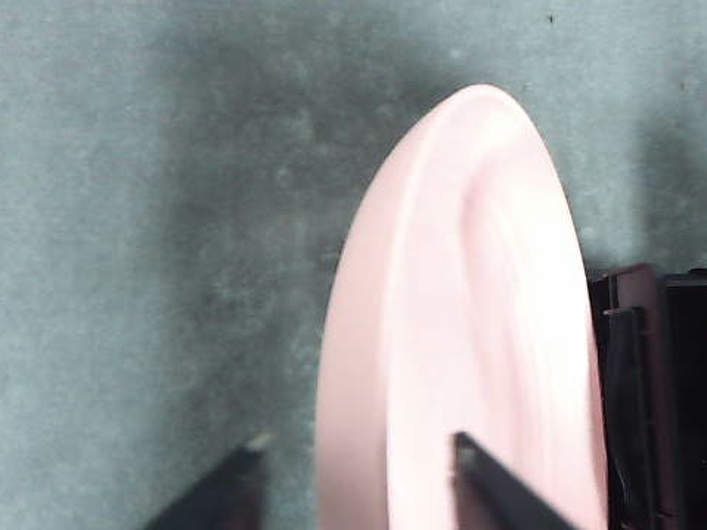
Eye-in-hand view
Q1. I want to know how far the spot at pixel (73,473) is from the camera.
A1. About 9.9in

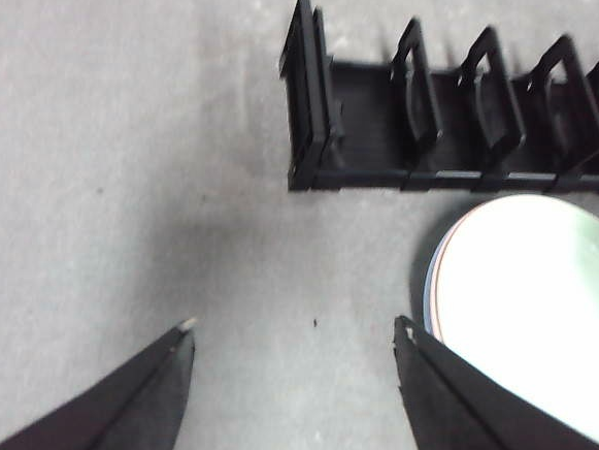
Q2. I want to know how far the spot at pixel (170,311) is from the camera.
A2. About 12.5in

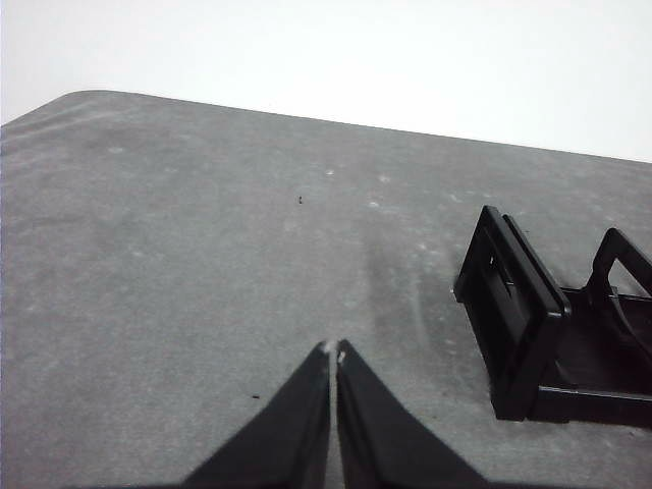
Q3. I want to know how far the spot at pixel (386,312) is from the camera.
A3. About 13.2in

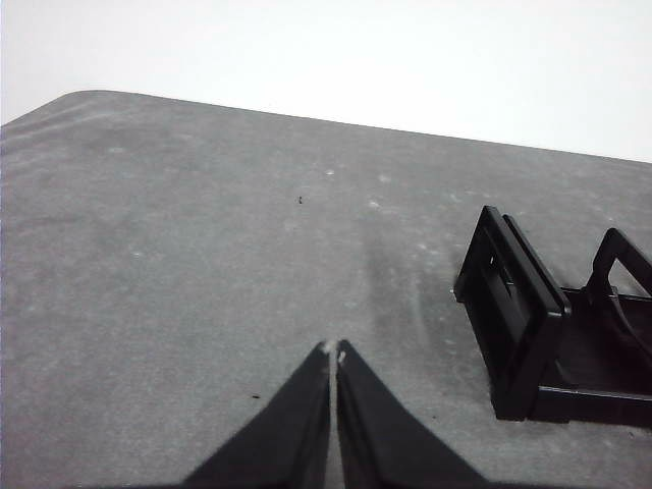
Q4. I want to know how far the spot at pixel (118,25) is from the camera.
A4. About 25.2in

